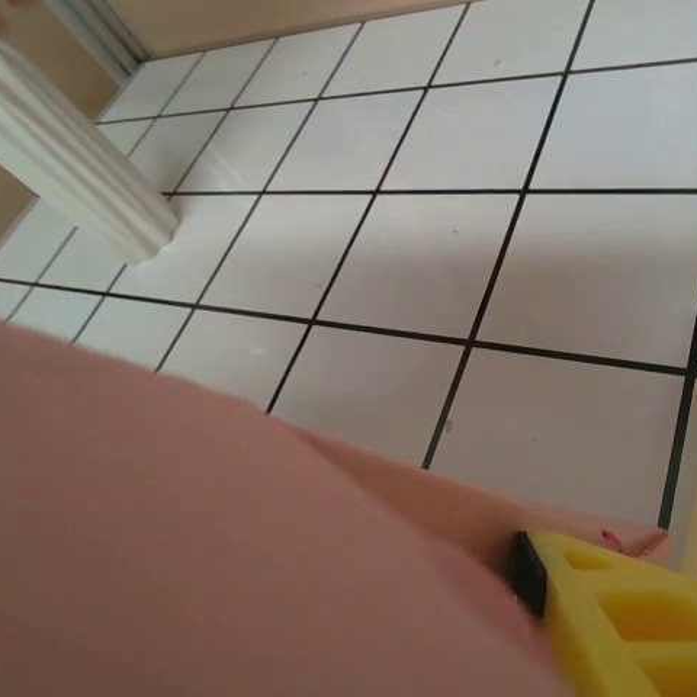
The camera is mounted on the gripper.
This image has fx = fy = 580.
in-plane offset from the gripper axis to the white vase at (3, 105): Left: 9 inches and up: 2 inches.
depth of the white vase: 13 inches.
